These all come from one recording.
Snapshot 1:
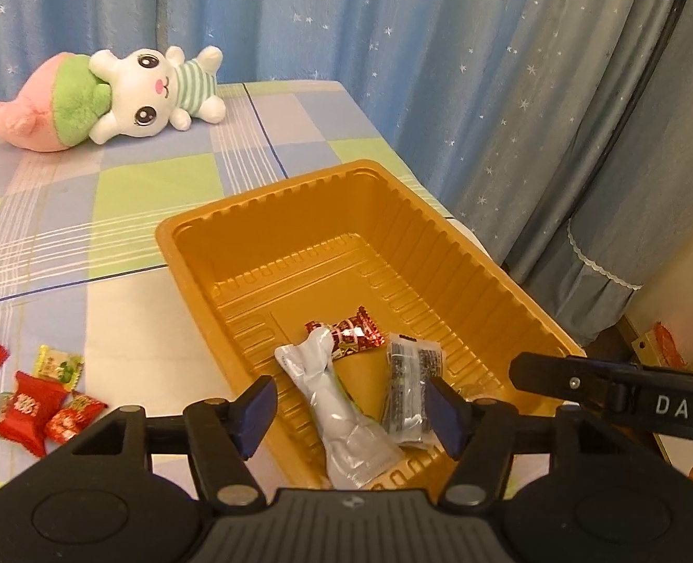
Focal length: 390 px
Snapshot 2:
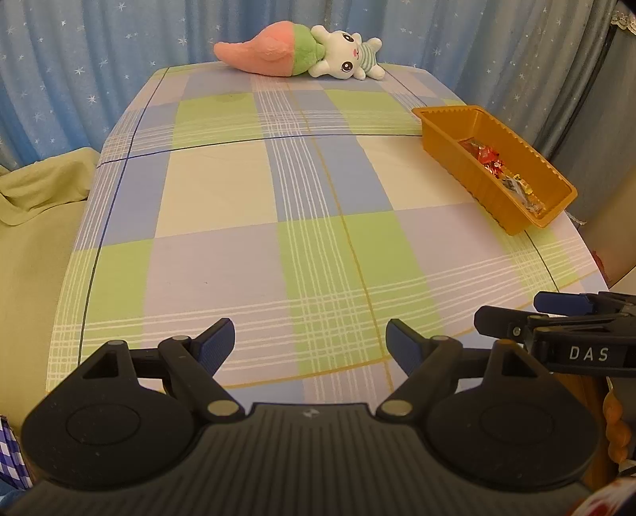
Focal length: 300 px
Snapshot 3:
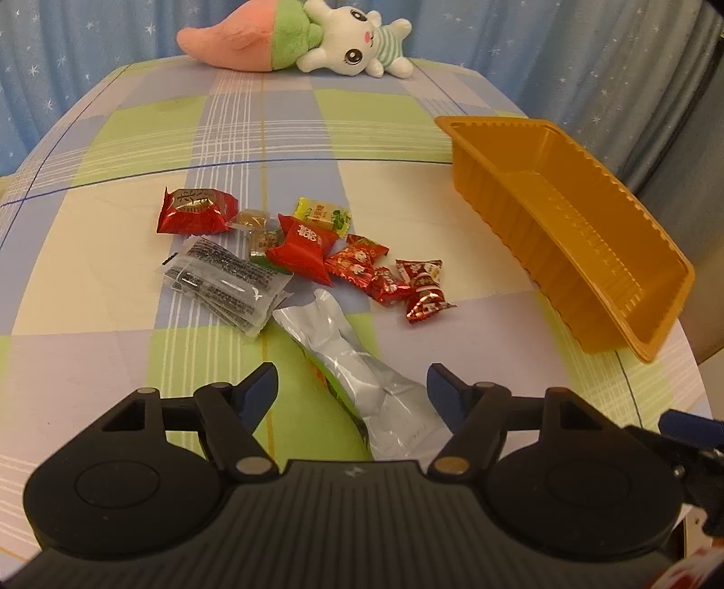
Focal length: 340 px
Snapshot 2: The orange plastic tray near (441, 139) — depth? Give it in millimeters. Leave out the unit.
395
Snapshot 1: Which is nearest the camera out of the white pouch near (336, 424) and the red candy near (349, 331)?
white pouch
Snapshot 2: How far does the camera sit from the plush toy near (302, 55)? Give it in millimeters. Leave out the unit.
519
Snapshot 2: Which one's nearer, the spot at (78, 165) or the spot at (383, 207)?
spot at (383, 207)
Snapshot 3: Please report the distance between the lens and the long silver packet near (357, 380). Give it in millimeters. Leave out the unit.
175
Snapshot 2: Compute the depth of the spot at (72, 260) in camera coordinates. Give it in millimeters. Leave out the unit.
278
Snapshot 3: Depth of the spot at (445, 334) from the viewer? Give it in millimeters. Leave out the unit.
224
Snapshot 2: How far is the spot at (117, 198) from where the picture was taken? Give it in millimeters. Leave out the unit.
340
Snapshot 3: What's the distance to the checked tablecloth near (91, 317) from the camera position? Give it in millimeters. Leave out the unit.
188
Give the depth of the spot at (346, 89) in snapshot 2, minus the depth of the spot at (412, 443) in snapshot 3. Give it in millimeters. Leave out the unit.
392
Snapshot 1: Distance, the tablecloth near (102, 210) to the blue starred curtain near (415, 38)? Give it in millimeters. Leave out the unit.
719
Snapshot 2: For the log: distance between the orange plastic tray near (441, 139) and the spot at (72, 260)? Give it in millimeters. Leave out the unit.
535
